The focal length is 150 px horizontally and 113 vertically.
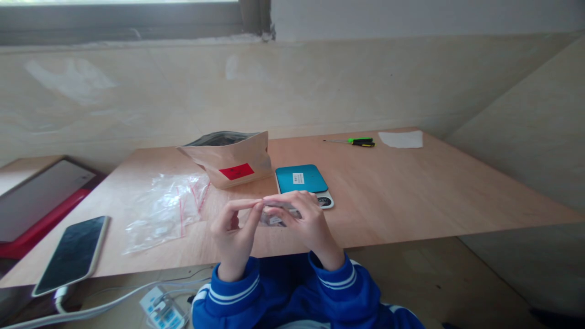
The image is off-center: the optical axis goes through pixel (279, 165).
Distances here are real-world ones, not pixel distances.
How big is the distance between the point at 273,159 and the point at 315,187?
0.21 metres

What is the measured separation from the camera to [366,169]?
472mm

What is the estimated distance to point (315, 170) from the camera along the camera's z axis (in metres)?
0.43

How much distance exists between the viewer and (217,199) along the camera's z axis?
15.81 inches

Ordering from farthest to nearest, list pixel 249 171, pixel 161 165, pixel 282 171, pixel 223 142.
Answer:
pixel 161 165 → pixel 282 171 → pixel 249 171 → pixel 223 142

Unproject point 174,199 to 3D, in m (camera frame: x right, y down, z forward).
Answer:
(-0.269, 0.115, 0.374)

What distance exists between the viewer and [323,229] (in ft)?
0.68

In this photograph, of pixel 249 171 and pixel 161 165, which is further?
pixel 161 165

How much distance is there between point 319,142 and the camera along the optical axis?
598 mm

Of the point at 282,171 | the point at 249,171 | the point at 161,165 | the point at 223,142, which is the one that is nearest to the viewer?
the point at 223,142

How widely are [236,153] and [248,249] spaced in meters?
0.21

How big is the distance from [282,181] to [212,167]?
0.19 metres

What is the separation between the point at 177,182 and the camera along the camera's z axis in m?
0.42

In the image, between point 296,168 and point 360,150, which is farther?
point 360,150

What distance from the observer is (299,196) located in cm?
21.4

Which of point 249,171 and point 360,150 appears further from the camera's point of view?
point 360,150

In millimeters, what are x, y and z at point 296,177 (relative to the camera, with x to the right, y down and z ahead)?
(48, 46, 417)

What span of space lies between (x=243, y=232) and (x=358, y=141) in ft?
1.87

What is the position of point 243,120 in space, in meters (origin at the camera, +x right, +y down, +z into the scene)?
(-0.128, -0.215, 0.526)

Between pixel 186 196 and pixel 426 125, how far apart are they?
1.00 meters

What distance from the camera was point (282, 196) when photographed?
209 millimetres

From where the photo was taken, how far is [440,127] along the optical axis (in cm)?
67.1

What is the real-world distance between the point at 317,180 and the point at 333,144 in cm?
27.0
